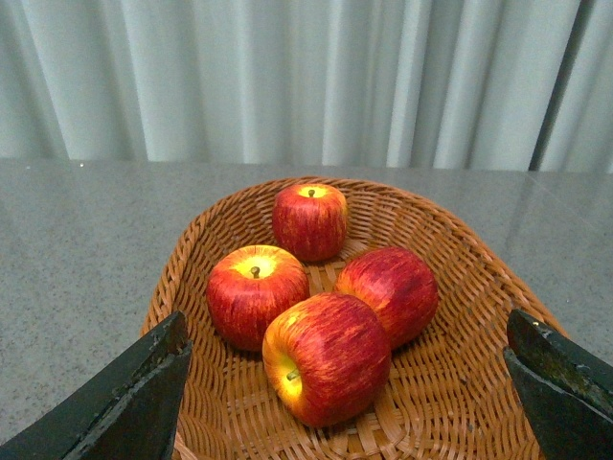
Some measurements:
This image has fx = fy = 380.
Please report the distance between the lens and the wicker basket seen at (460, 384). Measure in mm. Around 249 millimeters.
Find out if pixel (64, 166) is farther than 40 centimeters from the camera Yes.
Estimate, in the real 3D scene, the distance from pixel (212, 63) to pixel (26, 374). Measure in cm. Around 49.9 centimeters.
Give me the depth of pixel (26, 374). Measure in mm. Approximately 264 millimeters.
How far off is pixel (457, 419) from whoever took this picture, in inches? About 9.0 inches.
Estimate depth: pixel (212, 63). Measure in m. It's about 0.599 meters away.
